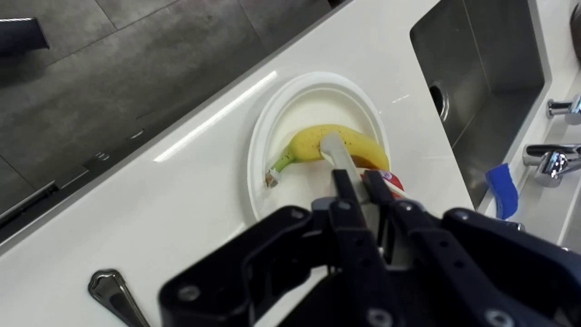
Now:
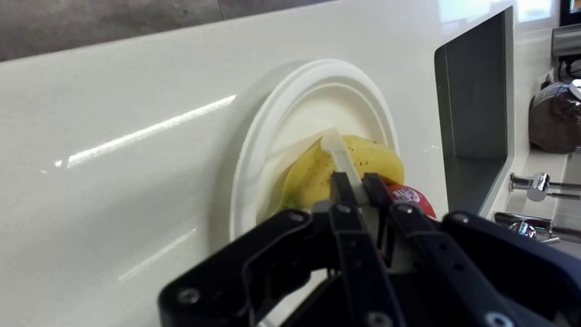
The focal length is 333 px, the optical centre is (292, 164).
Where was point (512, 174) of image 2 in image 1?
[550, 101]
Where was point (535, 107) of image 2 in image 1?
[576, 20]
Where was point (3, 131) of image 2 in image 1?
[122, 205]
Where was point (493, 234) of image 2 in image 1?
on the gripper
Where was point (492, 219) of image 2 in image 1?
[523, 154]
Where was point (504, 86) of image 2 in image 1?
[527, 12]
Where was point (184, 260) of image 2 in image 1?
hidden
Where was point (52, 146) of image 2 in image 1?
[144, 206]
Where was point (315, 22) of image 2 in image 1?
[282, 68]
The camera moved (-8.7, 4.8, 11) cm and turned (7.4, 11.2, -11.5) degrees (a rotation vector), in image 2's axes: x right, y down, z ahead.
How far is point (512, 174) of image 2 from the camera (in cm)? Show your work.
Match in image 1: (550, 101)
Lens distortion: small
Without the rotation = (550, 101) rotated by (-7.4, -11.2, 11.5) degrees = (460, 189)
Shift in x = 460 - 512 = -52 px
Pixels from centre = 460 - 292 = 168 px
Depth = (focal length * move right - pixels from centre * move ahead) / shift = (333 * (-8.7) - 168 * 11) / (-52) = (-2897.1 - 1848) / (-52) = -4745.1 / (-52) = 91.3 cm
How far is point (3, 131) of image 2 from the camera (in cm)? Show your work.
Match in image 1: (122, 205)
Lens distortion: small
Without the rotation = (122, 205) rotated by (-7.4, -11.2, 11.5) degrees = (15, 210)
Shift in y = 210 - 131 = 79 px
Pixels from centre = 210 - 164 = 46 px
Depth = (focal length * move down - pixels from centre * move ahead) / shift = (333 * 4.8 - 46 * 11) / 79 = (1598.4 - 506) / 79 = 1092.4 / 79 = 13.8 cm
